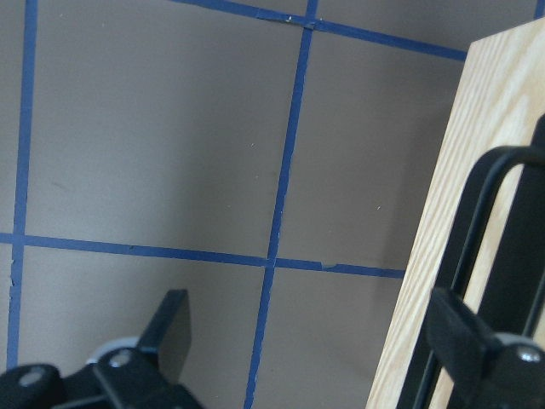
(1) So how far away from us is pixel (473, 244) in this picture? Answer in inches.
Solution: Close to 6.2 in.
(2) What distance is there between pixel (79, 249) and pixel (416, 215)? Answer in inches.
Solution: ~13.5 in
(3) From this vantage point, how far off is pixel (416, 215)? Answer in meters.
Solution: Roughly 0.429 m from the viewpoint.
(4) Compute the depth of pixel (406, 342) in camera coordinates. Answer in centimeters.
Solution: The depth is 30.1 cm.
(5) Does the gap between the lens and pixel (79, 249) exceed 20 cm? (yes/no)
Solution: Yes
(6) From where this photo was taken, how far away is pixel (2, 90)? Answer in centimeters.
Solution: Looks like 34.8 cm.
